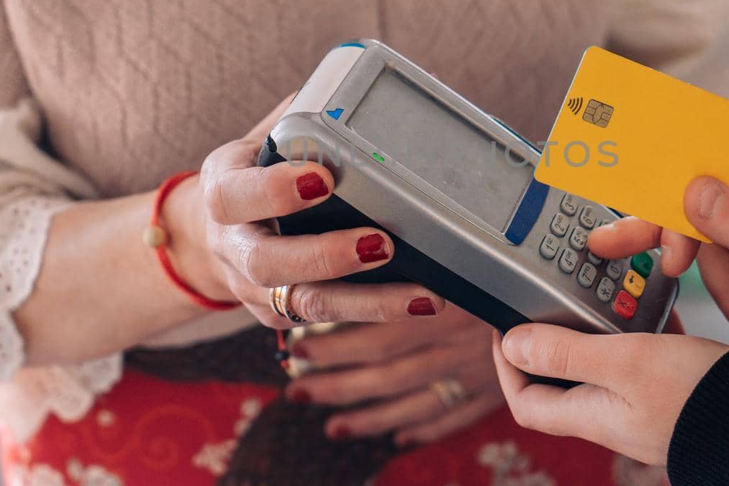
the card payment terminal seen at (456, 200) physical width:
0.07 m
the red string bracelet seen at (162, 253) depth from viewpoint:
0.52 m
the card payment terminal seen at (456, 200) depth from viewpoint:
0.45 m
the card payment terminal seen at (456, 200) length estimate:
0.17 m
